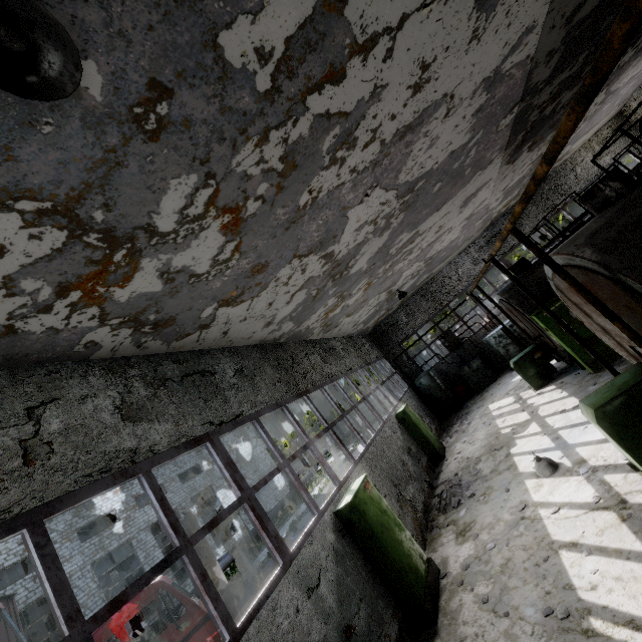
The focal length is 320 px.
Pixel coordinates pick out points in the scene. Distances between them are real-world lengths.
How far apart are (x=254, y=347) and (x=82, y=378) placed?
4628 millimetres

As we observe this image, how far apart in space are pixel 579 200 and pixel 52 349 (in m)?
8.88

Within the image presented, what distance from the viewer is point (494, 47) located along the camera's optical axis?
5.38 m

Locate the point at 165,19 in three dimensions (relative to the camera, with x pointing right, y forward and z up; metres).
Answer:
(-1.17, 2.42, 2.27)

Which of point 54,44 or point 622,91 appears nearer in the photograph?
point 54,44

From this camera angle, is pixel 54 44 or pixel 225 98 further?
pixel 225 98

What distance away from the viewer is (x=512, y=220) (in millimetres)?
4840

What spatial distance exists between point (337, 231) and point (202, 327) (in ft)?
11.4

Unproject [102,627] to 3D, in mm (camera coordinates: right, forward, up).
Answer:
(-5103, 7508, -7168)

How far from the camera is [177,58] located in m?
2.66

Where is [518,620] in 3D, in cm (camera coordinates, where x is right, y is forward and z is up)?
(292, 476, -444)

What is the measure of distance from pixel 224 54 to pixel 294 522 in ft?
90.2

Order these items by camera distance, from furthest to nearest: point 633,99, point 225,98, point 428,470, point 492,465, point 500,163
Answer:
point 633,99, point 428,470, point 500,163, point 492,465, point 225,98

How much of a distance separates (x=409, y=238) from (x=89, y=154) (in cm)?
946

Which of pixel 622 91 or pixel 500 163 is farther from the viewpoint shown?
pixel 622 91

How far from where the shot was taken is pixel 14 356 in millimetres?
3994

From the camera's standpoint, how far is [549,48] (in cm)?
664

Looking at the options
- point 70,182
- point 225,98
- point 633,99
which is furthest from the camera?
point 633,99

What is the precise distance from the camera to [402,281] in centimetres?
1546

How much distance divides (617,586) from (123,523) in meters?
30.8

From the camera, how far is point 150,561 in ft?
80.4

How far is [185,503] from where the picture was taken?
29594mm

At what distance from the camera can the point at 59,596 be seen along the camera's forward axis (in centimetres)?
304
